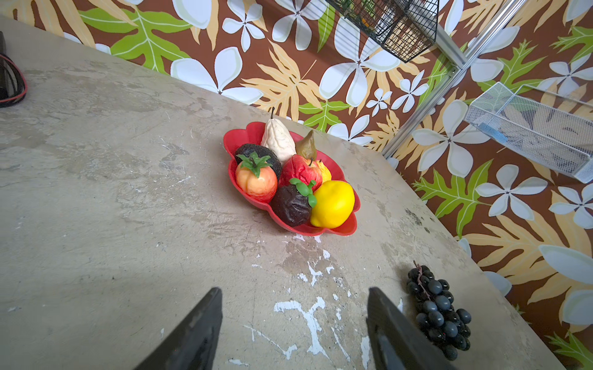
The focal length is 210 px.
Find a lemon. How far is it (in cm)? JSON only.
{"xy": [334, 194], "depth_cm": 31.4}
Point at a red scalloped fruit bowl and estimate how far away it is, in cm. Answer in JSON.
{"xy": [250, 135], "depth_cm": 37.0}
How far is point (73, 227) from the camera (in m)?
0.19
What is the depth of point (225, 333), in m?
0.19
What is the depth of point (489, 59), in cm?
68.5
